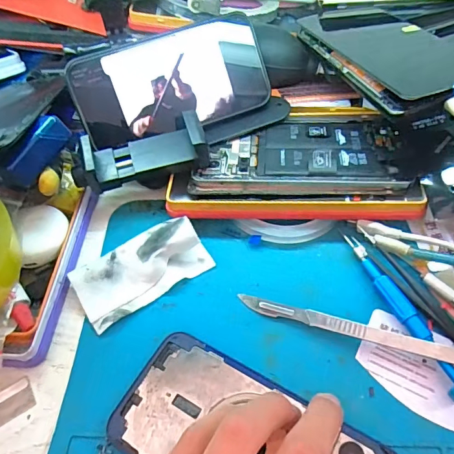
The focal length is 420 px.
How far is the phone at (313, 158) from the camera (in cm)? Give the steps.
Edges: (189, 181), (412, 181)
True size across the view ≈ 16.6 cm
Size in the image = 412 - 189 = 223 px
Depth = focal length · true size / size in the image = 420 · 16.6 / 223 = 31.3 cm
